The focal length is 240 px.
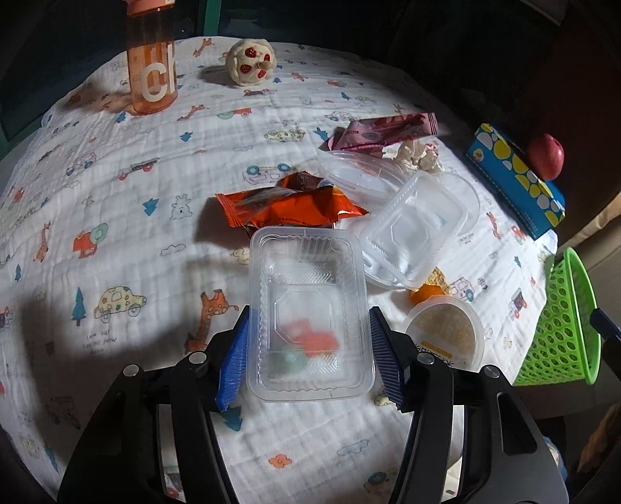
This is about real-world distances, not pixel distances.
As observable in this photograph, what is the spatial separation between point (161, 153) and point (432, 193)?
10.69 inches

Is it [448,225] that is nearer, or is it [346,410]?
[346,410]

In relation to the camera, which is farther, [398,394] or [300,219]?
[300,219]

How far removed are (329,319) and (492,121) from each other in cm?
73.9

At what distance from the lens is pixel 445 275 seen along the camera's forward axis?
0.21m

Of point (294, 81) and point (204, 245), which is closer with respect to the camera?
point (204, 245)

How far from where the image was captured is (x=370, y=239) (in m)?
0.17

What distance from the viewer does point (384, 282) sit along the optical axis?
0.545 ft

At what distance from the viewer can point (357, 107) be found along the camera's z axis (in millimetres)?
349

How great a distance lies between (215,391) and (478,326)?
5.81 inches

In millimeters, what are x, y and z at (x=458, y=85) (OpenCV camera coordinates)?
(454, -511, 505)

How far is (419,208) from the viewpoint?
18.5 cm

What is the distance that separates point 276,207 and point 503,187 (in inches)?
16.12

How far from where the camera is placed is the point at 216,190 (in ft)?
0.65

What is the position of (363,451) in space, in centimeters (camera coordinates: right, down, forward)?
(3.4, 13.6, 11.7)

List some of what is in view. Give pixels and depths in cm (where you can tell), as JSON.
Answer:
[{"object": "clear tray", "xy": [311, 310]}, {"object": "printed cloth", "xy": [117, 217], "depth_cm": 16.0}]

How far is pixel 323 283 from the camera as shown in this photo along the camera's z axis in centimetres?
13.8

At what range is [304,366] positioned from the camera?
0.11 m
